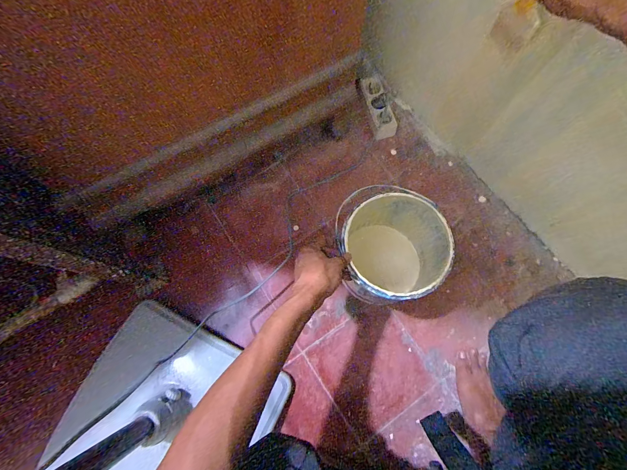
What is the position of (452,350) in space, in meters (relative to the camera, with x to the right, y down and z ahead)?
(0.270, 0.225, 0.589)

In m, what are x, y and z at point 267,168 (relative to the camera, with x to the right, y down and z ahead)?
(-0.099, -0.145, 0.655)

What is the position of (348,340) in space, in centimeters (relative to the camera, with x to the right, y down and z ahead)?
(7.0, 21.0, 60.3)

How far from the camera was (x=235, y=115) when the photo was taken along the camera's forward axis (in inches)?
24.07

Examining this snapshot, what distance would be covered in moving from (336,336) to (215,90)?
53.0 cm

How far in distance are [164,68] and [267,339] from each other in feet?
1.51

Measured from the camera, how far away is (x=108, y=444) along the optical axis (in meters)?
0.40

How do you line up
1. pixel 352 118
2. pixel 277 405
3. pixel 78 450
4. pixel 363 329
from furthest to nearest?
pixel 352 118
pixel 363 329
pixel 277 405
pixel 78 450

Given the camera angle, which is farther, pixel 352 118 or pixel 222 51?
pixel 352 118

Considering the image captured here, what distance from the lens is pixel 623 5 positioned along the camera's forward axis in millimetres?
278

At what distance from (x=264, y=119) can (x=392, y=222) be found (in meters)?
0.35

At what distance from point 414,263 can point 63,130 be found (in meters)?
0.60

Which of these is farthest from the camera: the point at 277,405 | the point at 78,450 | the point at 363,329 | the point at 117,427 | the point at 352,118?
the point at 352,118

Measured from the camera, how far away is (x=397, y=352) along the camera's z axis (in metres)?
0.60

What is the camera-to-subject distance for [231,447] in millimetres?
265

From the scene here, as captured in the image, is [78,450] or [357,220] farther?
[357,220]

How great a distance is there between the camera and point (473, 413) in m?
0.54

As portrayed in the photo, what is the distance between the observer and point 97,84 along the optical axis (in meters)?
0.40

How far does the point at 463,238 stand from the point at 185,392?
1.989ft

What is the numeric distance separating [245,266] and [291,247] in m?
0.11

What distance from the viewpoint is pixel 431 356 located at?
0.59 metres

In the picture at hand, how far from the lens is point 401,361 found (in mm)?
591

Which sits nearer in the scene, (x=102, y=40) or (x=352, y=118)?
(x=102, y=40)
